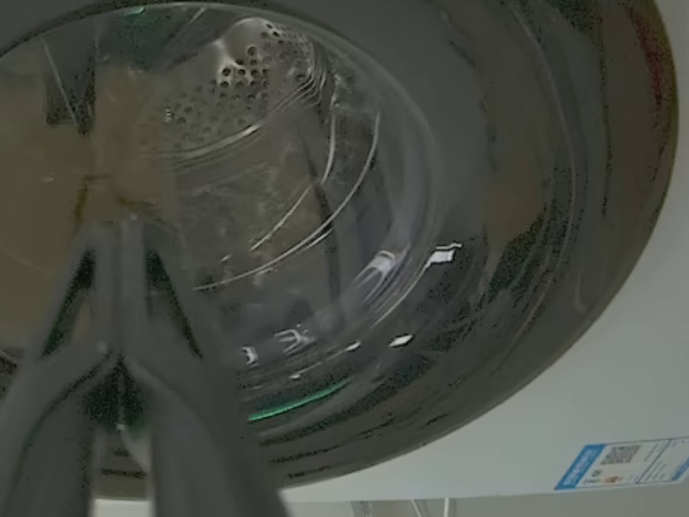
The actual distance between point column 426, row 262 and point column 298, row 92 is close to 13 centimeters.
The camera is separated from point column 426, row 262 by 48 centimeters.
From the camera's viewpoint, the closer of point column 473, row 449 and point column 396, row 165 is point column 396, row 165.
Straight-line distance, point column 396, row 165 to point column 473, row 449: 28 centimeters.
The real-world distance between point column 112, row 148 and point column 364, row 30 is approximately 16 centimeters.
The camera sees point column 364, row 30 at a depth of 34 centimeters.
